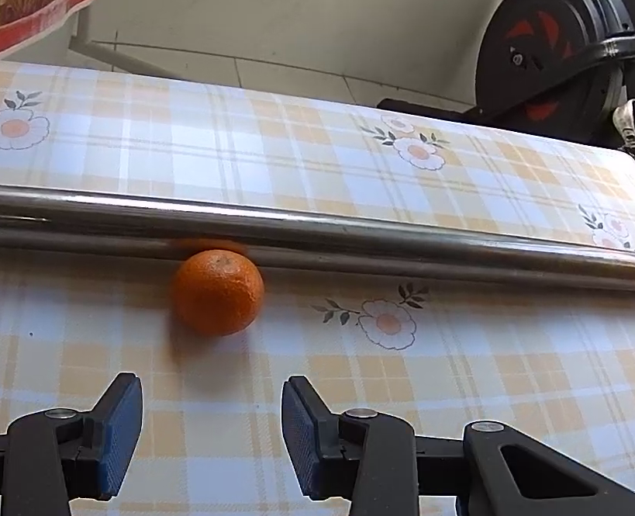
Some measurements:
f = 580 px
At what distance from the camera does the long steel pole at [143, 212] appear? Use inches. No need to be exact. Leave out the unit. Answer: 9
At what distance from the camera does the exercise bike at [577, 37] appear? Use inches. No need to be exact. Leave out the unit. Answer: 42
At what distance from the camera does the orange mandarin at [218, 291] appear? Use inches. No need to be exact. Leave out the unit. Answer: 9
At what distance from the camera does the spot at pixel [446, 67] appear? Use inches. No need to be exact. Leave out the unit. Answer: 60
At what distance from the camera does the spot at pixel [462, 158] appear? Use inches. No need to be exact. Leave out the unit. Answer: 17
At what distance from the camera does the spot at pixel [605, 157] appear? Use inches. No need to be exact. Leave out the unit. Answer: 21
